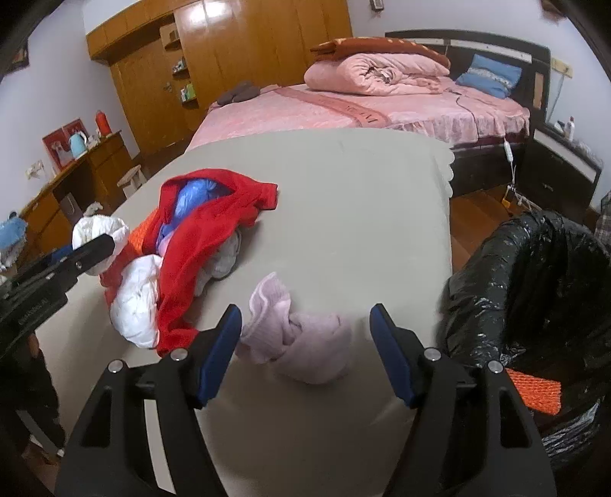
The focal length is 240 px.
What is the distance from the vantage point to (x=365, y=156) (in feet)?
1.013

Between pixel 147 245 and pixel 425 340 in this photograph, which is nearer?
pixel 425 340

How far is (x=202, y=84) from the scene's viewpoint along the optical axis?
225.4 cm

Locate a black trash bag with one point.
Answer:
[534, 291]

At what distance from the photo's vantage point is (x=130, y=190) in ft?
5.156

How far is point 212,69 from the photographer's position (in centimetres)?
215.2

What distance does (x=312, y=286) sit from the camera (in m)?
0.173

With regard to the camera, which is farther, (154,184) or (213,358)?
(154,184)

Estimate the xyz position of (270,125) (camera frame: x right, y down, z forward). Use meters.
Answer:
(-0.123, -0.435, 0.727)

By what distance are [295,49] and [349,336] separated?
136.65 inches

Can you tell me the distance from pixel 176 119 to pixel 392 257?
385.7cm

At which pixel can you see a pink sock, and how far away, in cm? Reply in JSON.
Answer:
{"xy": [302, 348], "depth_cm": 11.4}

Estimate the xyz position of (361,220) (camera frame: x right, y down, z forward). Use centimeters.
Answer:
(5.2, -2.9, 21.7)

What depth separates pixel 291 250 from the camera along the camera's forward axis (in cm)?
20.3

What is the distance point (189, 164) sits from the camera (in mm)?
420

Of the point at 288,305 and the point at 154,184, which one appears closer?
the point at 288,305

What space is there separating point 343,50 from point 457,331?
1.153 metres

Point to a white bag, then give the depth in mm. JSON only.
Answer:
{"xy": [138, 301], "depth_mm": 142}

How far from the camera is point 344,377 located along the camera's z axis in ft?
0.400

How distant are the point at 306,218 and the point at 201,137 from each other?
84.8cm
